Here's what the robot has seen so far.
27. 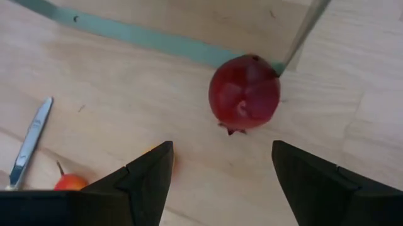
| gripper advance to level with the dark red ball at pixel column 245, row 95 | 19 millimeters |
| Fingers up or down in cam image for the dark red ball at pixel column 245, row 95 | up |
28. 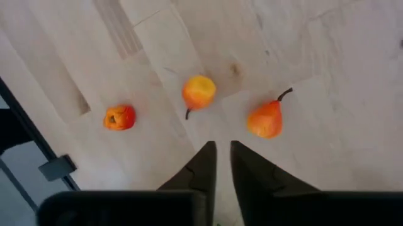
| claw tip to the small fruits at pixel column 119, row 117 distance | 136 millimeters |
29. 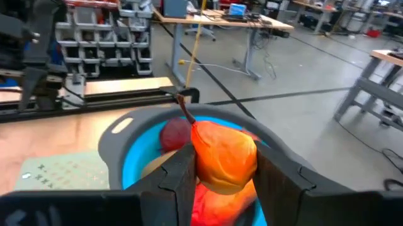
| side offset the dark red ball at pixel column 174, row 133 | left 43 millimeters |
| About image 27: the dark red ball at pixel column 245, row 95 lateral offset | right 14 millimeters |
